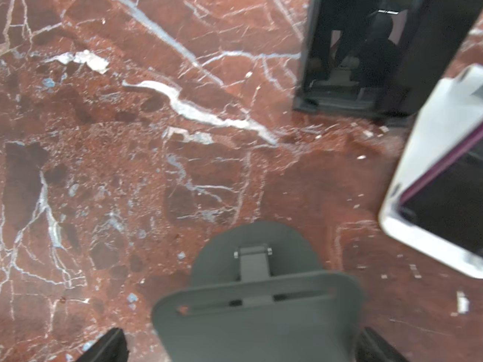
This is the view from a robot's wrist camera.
**Question:** If something struck the white stand near column 433, row 140 on its right as seen in the photo, would the white stand near column 433, row 140 move toward the middle or the edge of the frame?
**Answer:** The middle

**Question:** Which way should I slide the crop box to centre the white stand near column 433, row 140, left or right?
**Answer:** Right

